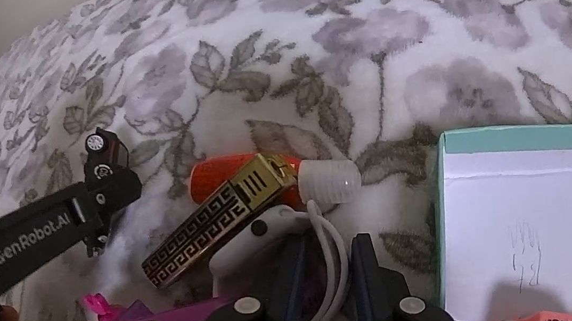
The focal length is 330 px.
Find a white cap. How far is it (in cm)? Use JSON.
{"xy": [323, 180], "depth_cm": 13.1}
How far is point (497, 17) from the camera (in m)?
0.178
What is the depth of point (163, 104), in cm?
19.5
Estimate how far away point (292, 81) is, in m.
0.180
